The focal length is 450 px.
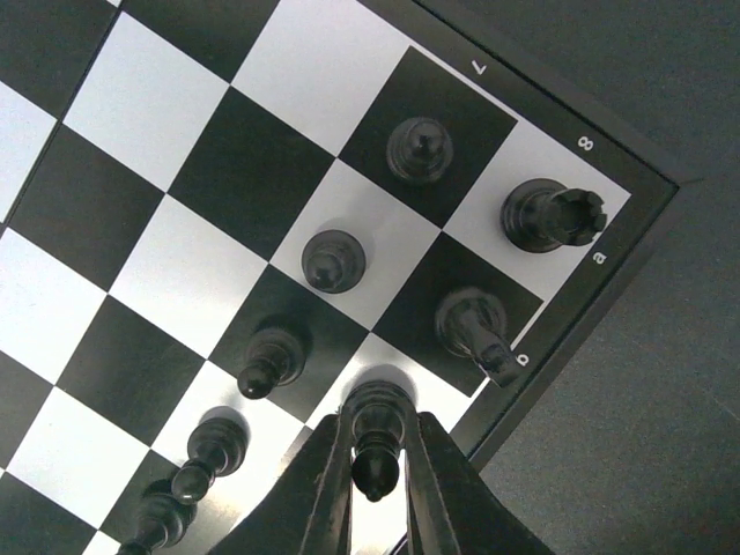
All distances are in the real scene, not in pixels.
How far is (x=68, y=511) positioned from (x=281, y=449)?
6.7 centimetres

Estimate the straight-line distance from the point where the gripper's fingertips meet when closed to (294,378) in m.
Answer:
0.030

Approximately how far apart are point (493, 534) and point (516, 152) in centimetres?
8.6

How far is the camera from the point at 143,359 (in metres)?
0.122

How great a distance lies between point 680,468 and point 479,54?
0.132m

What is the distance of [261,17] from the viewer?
0.108m

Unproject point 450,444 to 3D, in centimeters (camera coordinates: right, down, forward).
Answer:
(1.4, 2.7, 7.4)

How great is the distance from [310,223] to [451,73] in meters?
0.049

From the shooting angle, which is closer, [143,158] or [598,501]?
[143,158]

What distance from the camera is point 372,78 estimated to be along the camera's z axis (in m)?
0.108

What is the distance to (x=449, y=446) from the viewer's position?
0.073m

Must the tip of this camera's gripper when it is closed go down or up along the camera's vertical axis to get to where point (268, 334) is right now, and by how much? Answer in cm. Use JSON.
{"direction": "up", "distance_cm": 1.9}

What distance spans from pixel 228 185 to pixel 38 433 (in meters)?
0.090

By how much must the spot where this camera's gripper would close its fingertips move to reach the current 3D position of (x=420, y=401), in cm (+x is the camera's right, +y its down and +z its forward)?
(1.2, -0.1, 2.4)

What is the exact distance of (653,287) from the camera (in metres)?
0.127

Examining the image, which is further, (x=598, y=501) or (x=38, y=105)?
(x=598, y=501)

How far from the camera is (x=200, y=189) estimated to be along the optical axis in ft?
0.374

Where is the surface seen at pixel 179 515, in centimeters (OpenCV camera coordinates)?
(-5.1, 6.5, 12.3)

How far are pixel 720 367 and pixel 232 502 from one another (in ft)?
0.475

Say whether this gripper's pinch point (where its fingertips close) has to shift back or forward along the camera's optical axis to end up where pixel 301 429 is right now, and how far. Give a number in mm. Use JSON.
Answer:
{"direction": "forward", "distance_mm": 27}

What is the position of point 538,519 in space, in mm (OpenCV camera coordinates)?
(54, 75, 139)

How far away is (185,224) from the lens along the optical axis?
11.6cm

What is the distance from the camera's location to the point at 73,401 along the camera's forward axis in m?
0.125

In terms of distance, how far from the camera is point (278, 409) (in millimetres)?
122

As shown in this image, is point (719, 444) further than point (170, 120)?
Yes
